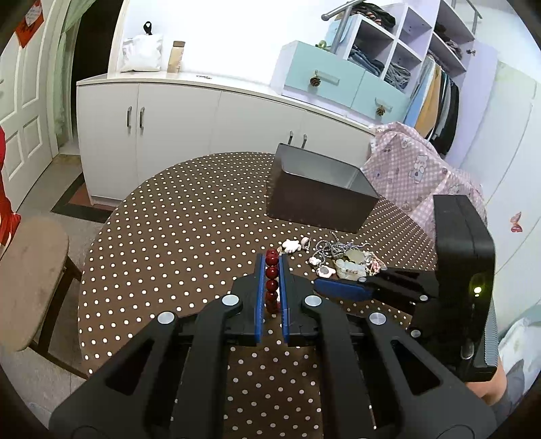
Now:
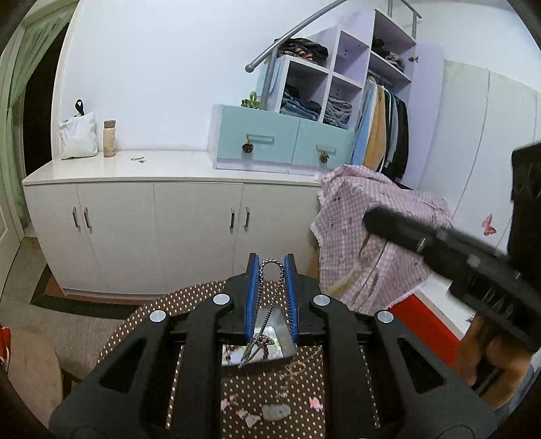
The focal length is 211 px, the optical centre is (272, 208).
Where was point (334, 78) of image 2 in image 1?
[398, 45]
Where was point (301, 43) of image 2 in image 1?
[372, 8]
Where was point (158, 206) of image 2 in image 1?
[220, 115]
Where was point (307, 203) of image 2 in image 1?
[359, 147]
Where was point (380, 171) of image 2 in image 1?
[428, 140]
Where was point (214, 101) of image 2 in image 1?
[285, 42]
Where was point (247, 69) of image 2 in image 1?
[323, 17]
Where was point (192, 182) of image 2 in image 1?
[259, 98]
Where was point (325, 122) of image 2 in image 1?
[385, 80]
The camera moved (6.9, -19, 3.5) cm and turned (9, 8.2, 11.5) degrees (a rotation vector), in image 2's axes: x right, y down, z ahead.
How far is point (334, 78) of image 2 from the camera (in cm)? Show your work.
Match in image 1: (398, 45)
Lens distortion: too large to triangulate
Estimated depth ≈ 89.4 cm
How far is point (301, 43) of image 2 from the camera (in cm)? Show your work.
Match in image 1: (372, 8)
Lens distortion: too large to triangulate
Estimated depth ≈ 76.2 cm
